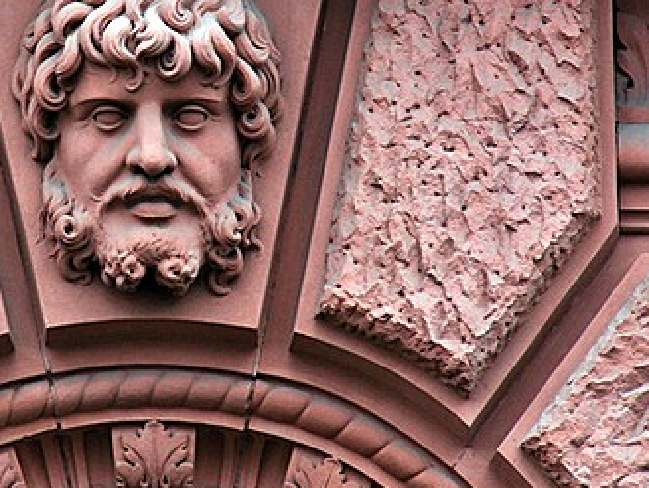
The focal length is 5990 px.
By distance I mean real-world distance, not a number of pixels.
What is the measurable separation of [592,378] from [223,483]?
0.72 m

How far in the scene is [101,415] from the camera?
10234mm

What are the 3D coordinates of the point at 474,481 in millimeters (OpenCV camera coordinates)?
(253, 399, 10130)

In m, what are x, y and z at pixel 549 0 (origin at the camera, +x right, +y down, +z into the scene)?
(0.39, -0.42, 10.39)

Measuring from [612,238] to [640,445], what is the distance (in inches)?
17.5

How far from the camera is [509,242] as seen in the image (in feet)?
33.2

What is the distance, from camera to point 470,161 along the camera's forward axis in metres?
10.2

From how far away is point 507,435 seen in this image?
10.1m

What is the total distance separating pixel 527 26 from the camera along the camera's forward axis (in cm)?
1036

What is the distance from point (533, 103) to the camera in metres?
10.3

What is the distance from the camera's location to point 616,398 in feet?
32.8

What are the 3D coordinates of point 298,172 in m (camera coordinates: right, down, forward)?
(-0.04, -0.12, 10.35)

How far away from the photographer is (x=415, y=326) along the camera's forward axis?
395 inches

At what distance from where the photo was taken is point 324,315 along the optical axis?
1013 centimetres

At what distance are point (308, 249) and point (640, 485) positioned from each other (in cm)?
76

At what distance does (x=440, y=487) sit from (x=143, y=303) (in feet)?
1.94

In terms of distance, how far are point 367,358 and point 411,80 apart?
0.51 metres

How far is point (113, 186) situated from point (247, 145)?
0.32 meters
